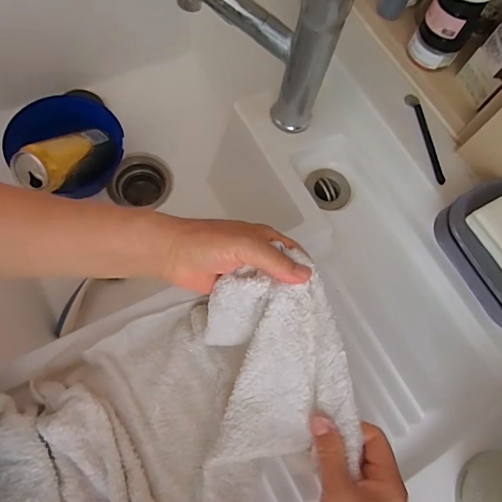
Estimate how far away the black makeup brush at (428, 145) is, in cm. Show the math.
Edges: (409, 94), (444, 182)
True span across the line of sight: about 11.1 cm
Span in the image = sqrt((444 - 409)^2 + (182 - 94)^2) = 95 px
Focal length: about 400 px
Depth = focal length * true span / span in the image = 400 * 11.1 / 95 = 46.7 cm
